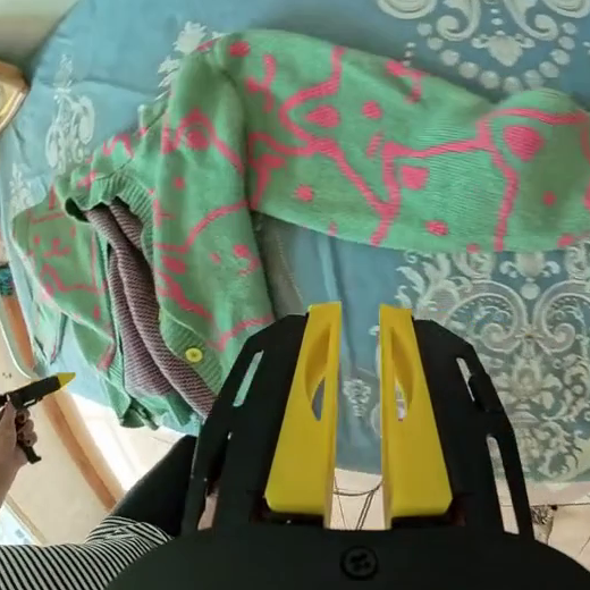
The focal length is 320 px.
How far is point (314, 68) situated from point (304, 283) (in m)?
0.230

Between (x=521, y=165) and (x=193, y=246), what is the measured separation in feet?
1.152

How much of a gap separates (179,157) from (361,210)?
0.720 ft

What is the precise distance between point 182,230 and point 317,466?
0.359m

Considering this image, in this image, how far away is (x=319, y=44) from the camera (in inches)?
10.47

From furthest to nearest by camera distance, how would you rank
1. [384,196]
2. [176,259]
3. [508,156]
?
[176,259] → [384,196] → [508,156]

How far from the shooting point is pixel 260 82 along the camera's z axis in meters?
0.305

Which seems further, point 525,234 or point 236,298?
point 236,298

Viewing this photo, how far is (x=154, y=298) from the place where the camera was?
0.452 m

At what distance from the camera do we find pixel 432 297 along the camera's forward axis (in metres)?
0.309

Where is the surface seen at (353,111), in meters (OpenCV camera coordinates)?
(0.048, -0.175, 0.274)

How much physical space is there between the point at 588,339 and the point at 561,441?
142 millimetres

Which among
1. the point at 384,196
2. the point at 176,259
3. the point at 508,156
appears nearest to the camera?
the point at 508,156

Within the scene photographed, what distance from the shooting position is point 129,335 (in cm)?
48.9

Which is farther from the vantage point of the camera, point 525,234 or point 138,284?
point 138,284

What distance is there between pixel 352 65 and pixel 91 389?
2.899 ft

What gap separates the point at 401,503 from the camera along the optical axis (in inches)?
2.14

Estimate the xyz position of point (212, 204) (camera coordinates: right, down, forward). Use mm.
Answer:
(-95, -101, 355)

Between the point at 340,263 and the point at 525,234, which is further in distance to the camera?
the point at 340,263

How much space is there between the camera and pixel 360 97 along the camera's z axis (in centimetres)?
26.7

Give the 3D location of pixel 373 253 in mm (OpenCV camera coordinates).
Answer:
(81, -44, 326)

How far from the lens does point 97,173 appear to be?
43.1 centimetres

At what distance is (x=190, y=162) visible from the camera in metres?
0.349
